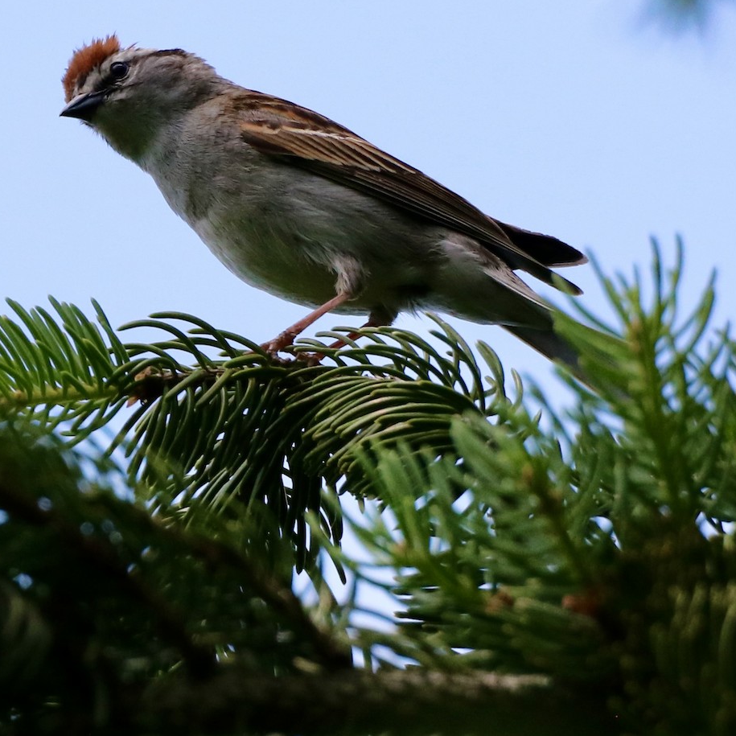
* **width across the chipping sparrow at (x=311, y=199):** 4.1 centimetres
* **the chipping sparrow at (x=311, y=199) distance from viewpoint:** 27.5 centimetres
